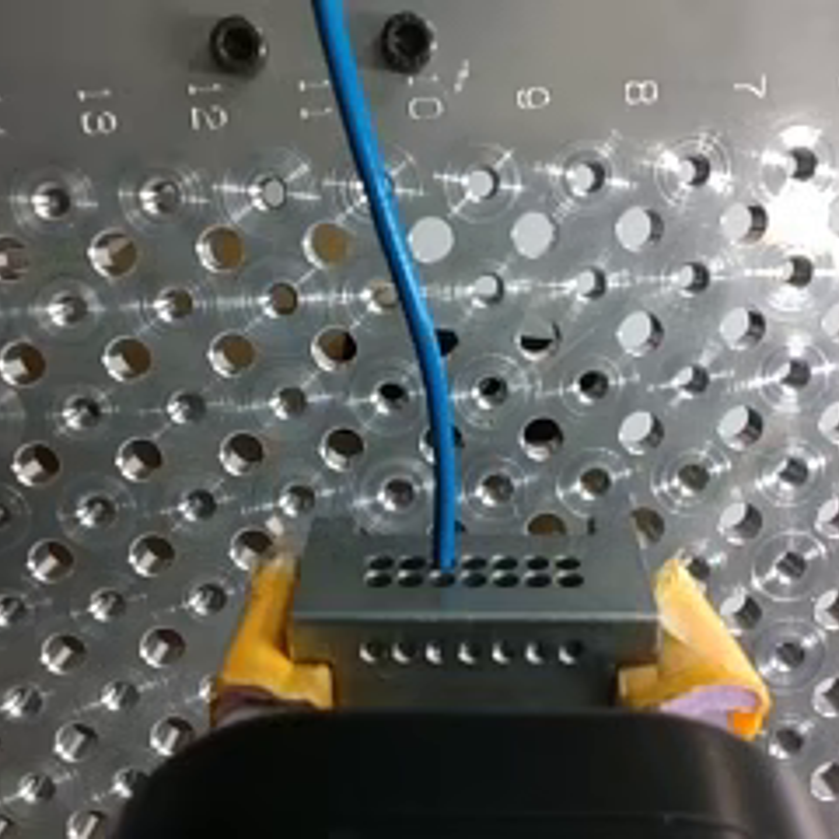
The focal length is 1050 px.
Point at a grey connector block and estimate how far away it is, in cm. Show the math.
Position in the image: (512, 630)
Opposite edges: (291, 612), (655, 622)
Size in the image = sqrt((655 - 291)^2 + (622 - 612)^2) = 364 px
Physical size: about 4.3 cm
Distance = focal length * physical size / size in the image = 1050 * 4.3 / 364 = 12.4 cm
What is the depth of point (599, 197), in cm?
20.0
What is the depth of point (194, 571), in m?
0.215
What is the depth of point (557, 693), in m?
0.128
